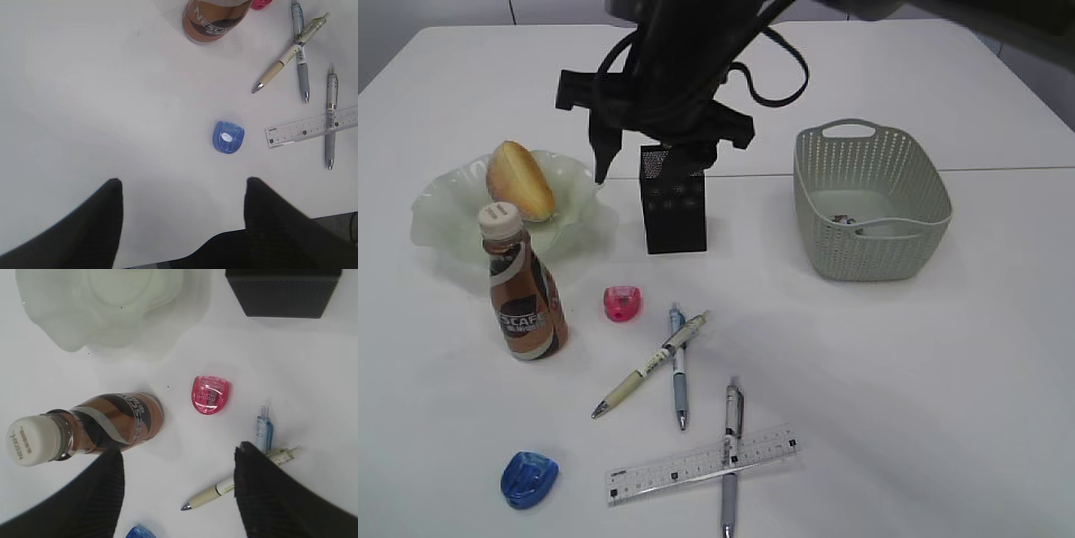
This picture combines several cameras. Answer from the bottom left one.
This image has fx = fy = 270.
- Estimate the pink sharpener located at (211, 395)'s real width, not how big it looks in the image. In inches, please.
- 1.5 in
